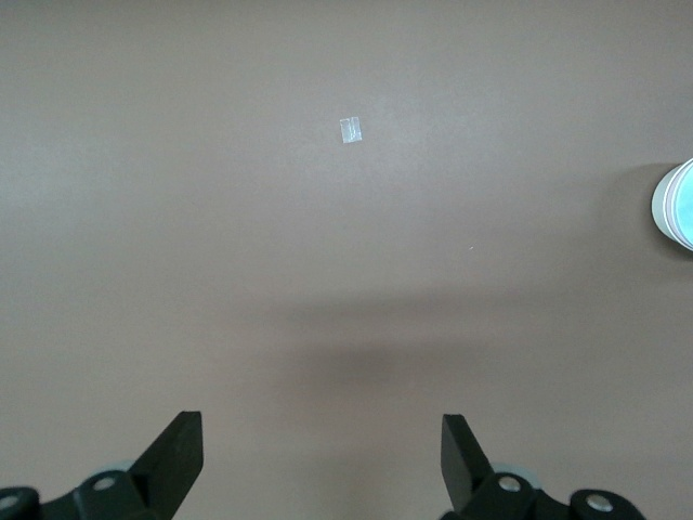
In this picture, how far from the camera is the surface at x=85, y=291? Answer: Approximately 613 millimetres
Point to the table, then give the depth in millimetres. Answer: x=323, y=433, 607 millimetres
